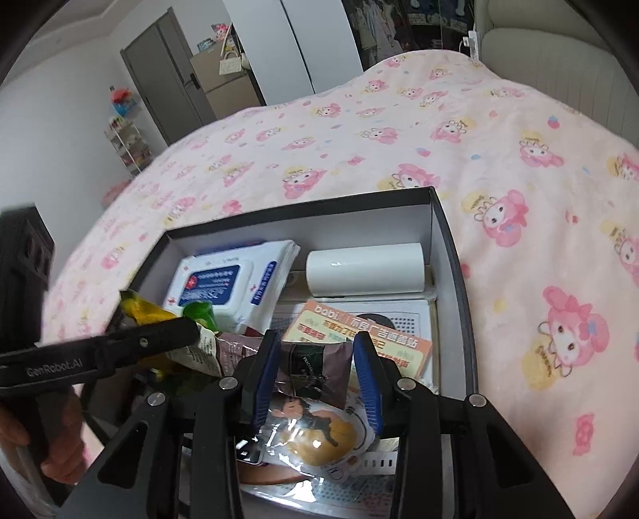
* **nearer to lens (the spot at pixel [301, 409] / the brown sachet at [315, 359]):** The brown sachet at [315, 359].
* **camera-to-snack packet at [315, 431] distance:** 5.3 in.
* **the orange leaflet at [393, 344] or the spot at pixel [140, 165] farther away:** The spot at pixel [140, 165].
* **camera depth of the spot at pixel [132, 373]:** 7.5 in.
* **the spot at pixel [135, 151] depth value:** 71.0 in.
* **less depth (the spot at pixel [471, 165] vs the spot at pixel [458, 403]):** The spot at pixel [458, 403].
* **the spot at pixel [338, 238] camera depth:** 8.4 in.
